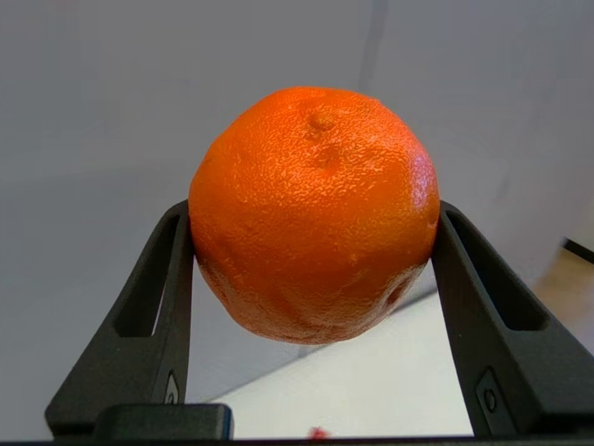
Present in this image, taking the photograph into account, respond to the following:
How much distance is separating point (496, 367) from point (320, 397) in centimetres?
49.5

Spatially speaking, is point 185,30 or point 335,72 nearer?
point 185,30

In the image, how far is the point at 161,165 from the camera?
28.7 cm

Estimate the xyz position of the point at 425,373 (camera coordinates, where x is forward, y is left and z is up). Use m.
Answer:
(0.585, -0.188, -0.220)

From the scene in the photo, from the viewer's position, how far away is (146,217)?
11.90 inches

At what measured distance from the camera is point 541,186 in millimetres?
701

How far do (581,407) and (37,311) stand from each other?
1.091 ft

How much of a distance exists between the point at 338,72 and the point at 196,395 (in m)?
0.40

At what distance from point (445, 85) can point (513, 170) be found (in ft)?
0.86

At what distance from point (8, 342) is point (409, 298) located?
1.886ft

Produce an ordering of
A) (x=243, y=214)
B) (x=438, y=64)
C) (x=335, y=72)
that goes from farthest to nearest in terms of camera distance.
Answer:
(x=438, y=64) → (x=335, y=72) → (x=243, y=214)

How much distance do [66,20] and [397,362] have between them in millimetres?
569

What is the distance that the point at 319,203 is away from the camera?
89mm

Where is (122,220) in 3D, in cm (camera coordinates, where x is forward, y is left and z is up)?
(29.1, 13.0, 0.2)

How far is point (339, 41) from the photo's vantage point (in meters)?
0.32

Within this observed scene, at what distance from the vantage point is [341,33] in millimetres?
316

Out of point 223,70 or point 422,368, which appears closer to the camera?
point 223,70

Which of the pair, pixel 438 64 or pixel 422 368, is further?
pixel 422 368

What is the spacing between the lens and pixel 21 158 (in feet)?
0.76

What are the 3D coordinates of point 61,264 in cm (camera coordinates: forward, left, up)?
(28.2, 17.1, -3.0)

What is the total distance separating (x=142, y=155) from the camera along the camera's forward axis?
27.4cm

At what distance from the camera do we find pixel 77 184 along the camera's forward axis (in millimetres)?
258

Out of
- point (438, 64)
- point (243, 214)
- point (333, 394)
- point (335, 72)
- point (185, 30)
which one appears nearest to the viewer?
point (243, 214)
